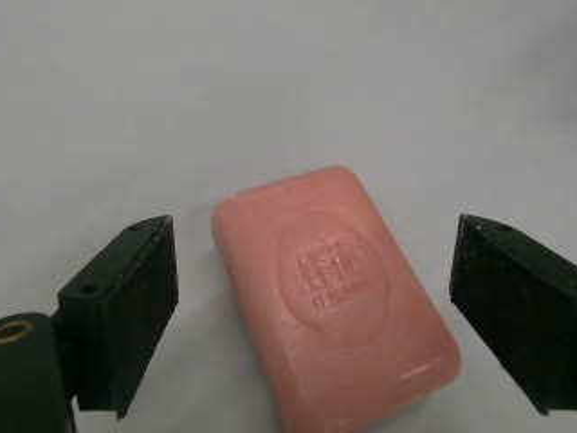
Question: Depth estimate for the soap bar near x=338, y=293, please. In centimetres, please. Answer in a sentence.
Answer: The soap bar near x=338, y=293 has a depth from the camera of 11.4 cm.

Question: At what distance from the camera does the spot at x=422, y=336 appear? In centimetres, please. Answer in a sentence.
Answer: Measured from the camera, the spot at x=422, y=336 is 11.1 cm away.

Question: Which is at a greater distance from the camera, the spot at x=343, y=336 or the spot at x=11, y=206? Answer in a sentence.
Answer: Between the spot at x=343, y=336 and the spot at x=11, y=206, the one lying at greater depth is the spot at x=11, y=206.

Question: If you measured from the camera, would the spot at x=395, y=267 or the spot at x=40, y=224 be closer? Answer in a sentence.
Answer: Measured from the camera, the closer of the spot at x=395, y=267 and the spot at x=40, y=224 is the spot at x=395, y=267.

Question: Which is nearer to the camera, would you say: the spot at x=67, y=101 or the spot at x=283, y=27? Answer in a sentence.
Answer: Between the spot at x=67, y=101 and the spot at x=283, y=27, the one that comes first in depth is the spot at x=67, y=101.

